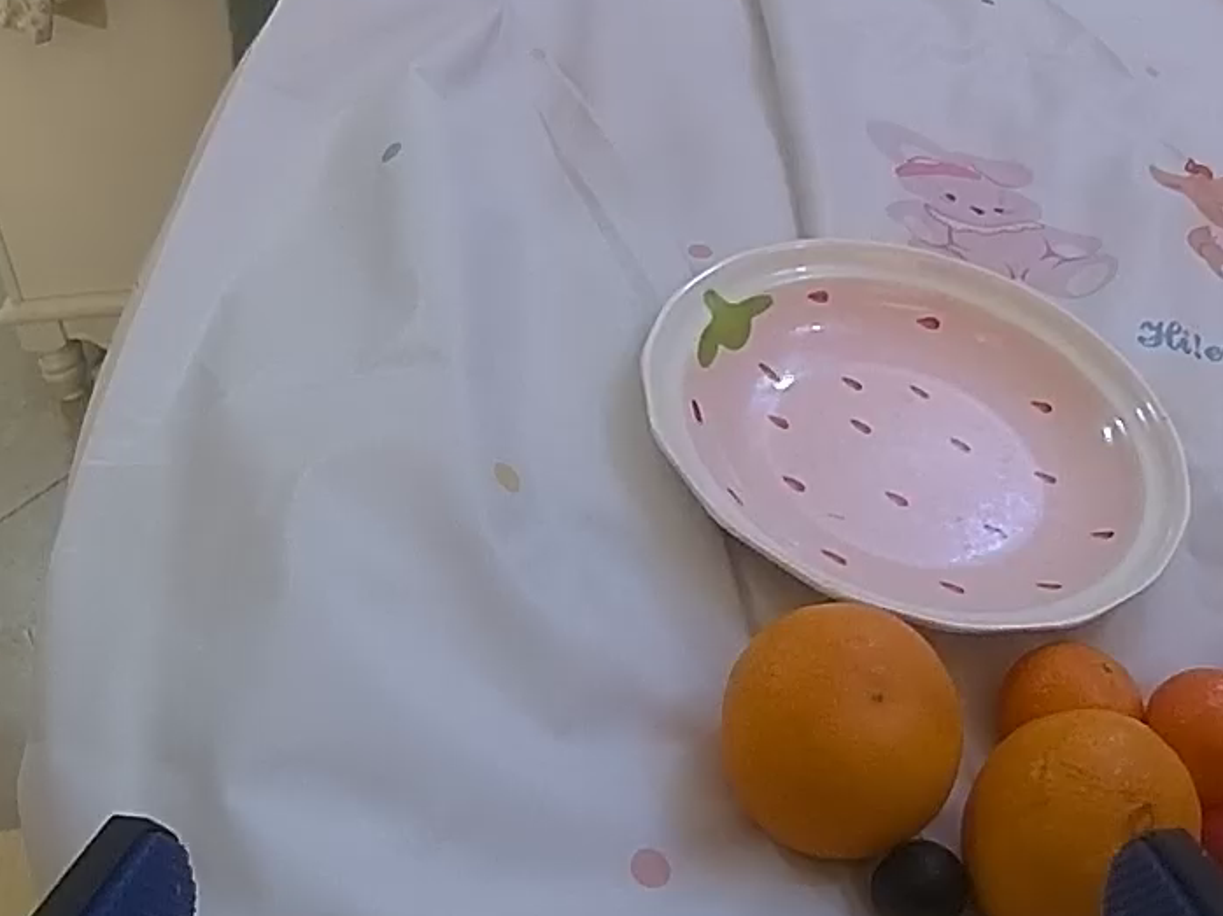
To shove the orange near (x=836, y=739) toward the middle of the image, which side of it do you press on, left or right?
right

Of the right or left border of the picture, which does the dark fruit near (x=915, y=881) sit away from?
left

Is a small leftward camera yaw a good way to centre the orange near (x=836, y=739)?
no

